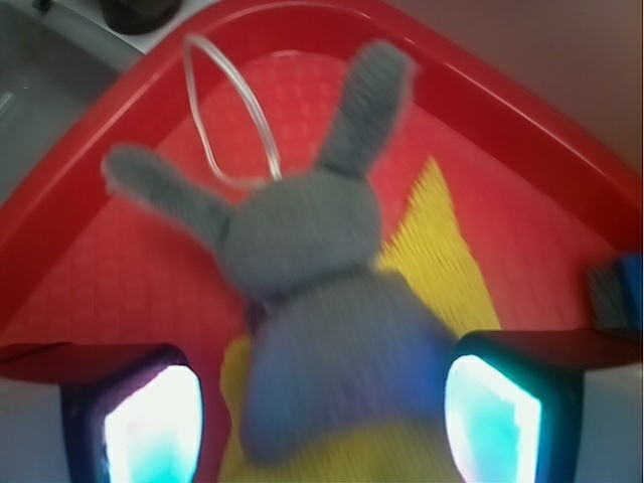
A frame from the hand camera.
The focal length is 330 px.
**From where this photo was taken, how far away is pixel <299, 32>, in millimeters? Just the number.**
120

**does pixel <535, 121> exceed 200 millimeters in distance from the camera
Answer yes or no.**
no

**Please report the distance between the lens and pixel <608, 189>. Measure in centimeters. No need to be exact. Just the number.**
11

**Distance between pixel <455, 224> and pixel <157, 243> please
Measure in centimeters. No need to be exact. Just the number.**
10

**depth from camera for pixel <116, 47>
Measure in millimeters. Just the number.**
139

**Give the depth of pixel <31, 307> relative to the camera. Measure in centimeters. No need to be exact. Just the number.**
10

